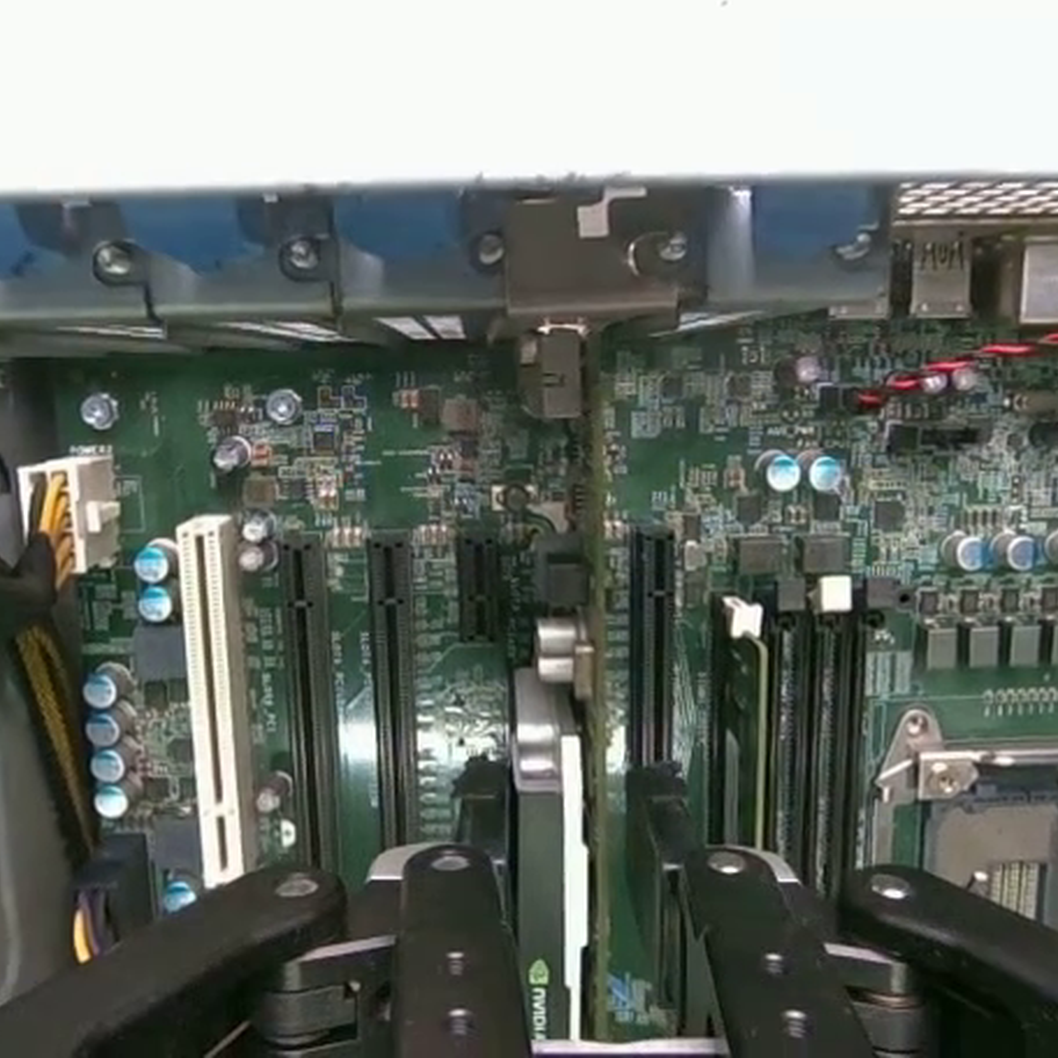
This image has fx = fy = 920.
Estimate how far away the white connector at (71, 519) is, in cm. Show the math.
Real span ≈ 2.5 cm
Edge pixels: (61, 458), (81, 574)
Span in pixels = √((81 − 61)² + (574 − 458)²) = 118 px
Depth = focal length × real span ÷ span in pixels = 920 × 2.5 ÷ 118 = 19.5 cm
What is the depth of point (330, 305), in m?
0.10
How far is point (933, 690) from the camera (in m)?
0.23
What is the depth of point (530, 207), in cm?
9.9
